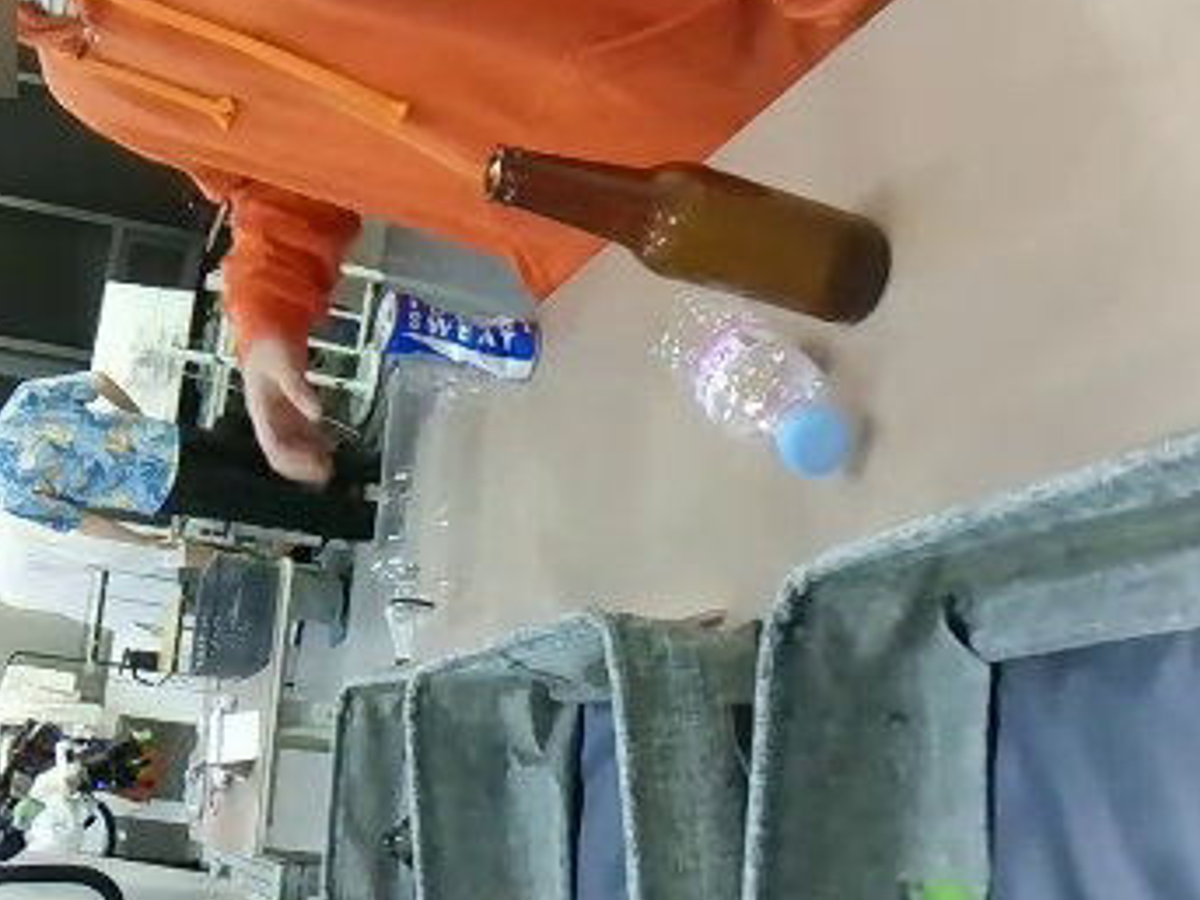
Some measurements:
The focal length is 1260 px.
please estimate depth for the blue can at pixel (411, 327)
1.024 m

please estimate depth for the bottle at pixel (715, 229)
0.541 m

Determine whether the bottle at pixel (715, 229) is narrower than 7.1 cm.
yes

